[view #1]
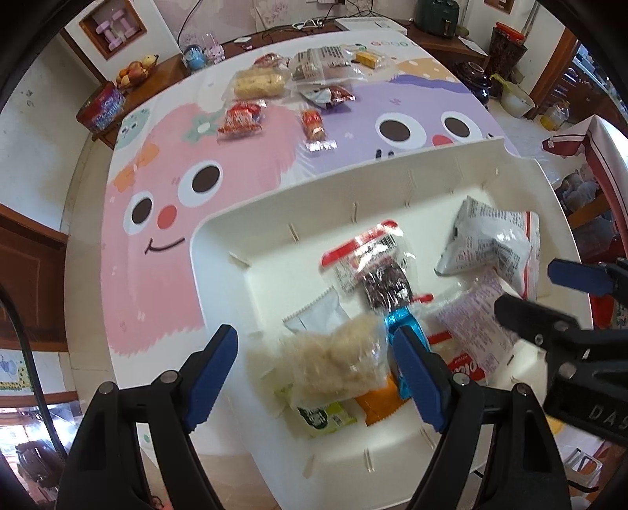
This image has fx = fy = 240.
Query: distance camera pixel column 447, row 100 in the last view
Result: 26.4 centimeters
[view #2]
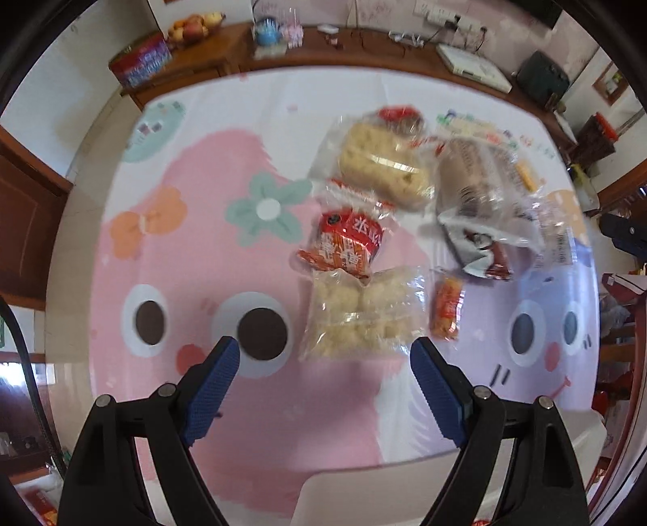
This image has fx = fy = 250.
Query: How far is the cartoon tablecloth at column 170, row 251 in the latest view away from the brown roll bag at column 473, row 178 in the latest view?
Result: 26.9 centimeters
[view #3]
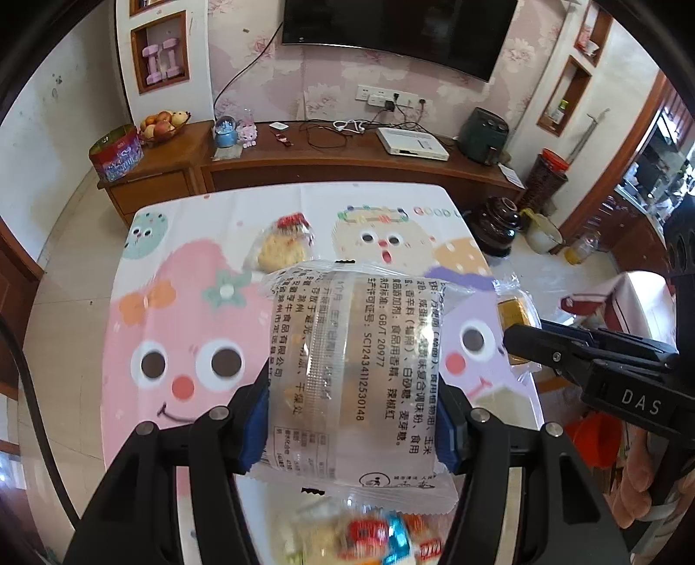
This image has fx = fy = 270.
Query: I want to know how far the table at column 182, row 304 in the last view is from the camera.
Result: 33.4 centimeters
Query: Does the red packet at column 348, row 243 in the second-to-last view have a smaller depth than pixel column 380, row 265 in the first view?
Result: yes
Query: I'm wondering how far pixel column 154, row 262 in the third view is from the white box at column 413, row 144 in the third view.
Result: 123.4 centimeters
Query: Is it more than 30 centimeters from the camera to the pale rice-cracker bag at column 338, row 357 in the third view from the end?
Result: no
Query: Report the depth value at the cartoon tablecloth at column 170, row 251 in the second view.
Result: 20.0 centimeters
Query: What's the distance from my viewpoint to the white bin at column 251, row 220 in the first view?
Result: 17.6 centimeters
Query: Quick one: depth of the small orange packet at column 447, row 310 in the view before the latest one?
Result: 17.2 centimeters
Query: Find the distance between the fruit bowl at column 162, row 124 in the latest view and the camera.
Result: 76.4 centimeters
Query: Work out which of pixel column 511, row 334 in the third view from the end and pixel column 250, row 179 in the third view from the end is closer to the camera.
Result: pixel column 511, row 334 in the third view from the end
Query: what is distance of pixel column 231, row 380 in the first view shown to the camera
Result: 14.0 centimeters
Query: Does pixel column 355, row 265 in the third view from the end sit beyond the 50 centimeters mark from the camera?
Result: no
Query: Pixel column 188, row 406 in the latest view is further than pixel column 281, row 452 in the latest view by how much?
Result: 18.7 centimeters
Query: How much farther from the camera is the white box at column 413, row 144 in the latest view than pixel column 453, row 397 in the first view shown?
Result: 108.1 centimeters
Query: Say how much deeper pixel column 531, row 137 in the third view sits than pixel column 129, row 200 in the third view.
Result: 37.6 centimeters
